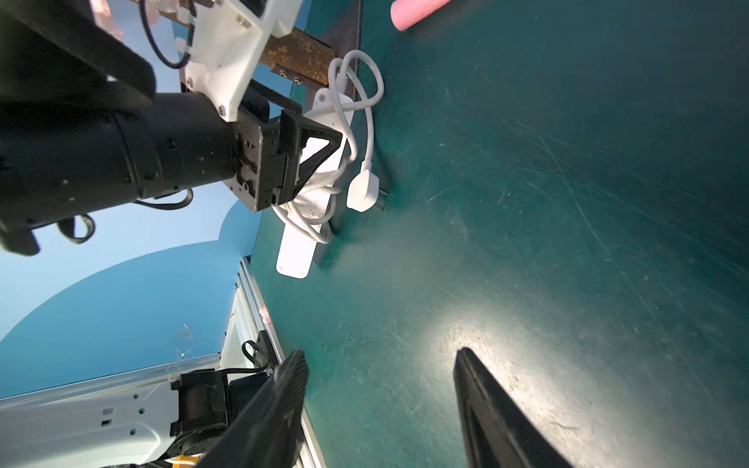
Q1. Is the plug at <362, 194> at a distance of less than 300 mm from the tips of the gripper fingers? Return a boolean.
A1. True

